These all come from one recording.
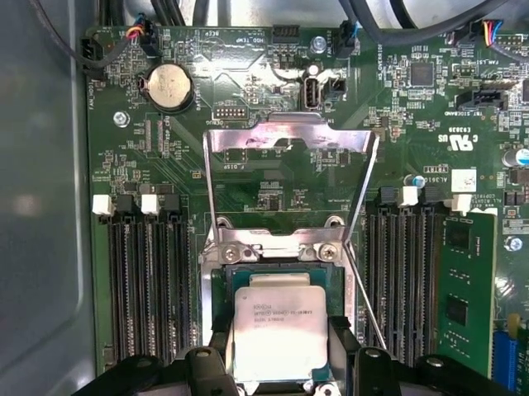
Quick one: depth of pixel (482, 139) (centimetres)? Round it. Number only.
16

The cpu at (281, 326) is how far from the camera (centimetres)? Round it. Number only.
15

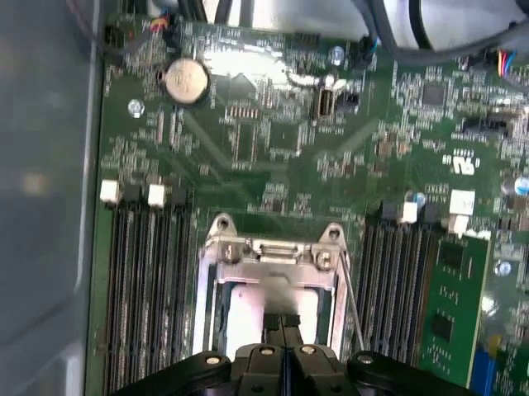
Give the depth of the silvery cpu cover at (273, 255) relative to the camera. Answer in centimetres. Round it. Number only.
16

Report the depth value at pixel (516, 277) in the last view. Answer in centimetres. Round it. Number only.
17

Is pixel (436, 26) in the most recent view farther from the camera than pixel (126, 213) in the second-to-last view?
yes

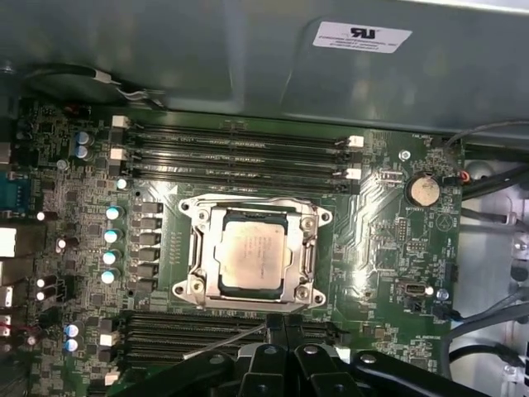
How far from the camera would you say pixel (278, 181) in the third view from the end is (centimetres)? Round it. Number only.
16

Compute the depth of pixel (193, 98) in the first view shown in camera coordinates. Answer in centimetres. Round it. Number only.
16

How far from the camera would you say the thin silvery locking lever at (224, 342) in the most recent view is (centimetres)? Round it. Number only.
21

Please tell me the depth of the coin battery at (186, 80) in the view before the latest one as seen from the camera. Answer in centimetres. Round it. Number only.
15

